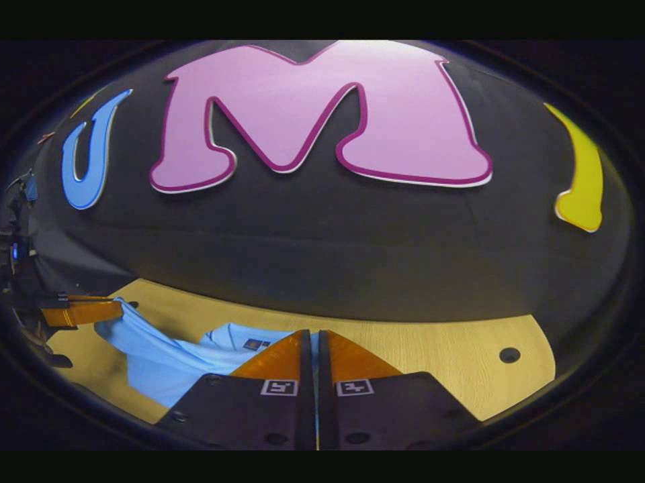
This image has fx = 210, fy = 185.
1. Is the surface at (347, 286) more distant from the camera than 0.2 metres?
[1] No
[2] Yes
[2]
